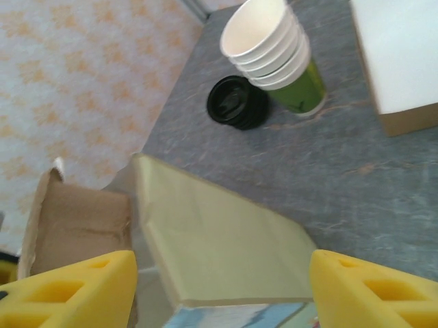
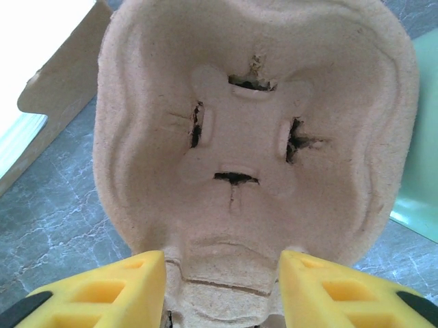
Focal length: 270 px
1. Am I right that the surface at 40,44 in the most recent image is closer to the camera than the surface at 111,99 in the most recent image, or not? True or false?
False
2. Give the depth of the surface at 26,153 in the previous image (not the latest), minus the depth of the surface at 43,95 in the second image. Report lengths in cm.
49.2 centimeters
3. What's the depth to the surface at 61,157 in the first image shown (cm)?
About 66.9 centimeters
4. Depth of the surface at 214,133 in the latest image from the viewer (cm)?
About 12.8 centimeters
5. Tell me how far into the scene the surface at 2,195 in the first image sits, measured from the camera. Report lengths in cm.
About 60.9 centimeters
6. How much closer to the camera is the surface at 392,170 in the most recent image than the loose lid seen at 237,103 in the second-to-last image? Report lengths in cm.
37.9 centimeters
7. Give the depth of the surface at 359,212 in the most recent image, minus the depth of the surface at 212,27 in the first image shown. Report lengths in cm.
-63.1 centimeters
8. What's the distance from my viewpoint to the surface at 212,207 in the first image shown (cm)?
About 20.9 centimeters
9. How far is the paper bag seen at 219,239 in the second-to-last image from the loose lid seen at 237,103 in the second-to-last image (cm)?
About 33.0 centimeters
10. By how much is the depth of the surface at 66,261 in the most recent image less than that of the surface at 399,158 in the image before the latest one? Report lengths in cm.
13.7 centimeters
